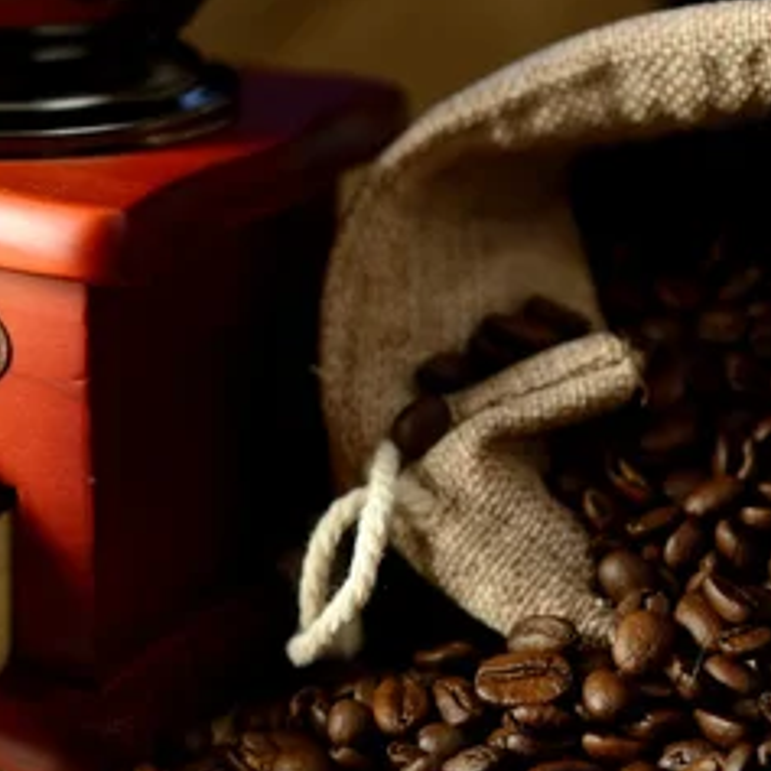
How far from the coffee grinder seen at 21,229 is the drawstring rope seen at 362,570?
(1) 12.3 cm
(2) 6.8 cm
(2)

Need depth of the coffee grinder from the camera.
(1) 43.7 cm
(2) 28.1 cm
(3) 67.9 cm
(1)

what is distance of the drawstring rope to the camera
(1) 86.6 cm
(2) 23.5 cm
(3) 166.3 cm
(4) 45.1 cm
(4)

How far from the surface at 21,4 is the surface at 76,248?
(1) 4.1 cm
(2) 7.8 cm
(1)

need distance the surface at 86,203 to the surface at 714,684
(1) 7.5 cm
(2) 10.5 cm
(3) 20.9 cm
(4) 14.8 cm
(2)

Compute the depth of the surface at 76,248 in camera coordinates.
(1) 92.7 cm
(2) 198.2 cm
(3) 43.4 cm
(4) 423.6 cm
(3)

